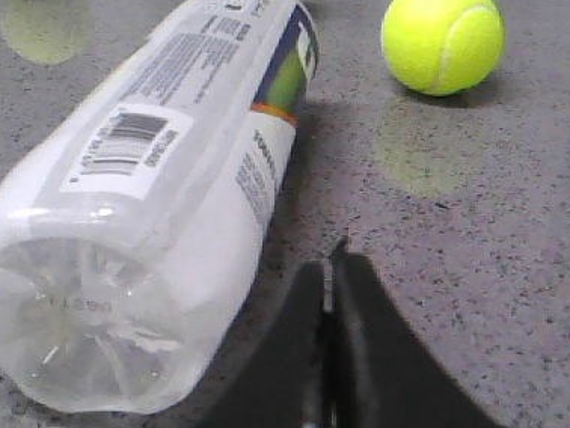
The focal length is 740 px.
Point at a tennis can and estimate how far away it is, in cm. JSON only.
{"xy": [151, 189], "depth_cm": 18.3}
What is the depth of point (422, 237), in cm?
29.1
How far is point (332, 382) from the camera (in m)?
0.09
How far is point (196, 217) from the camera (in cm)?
18.7
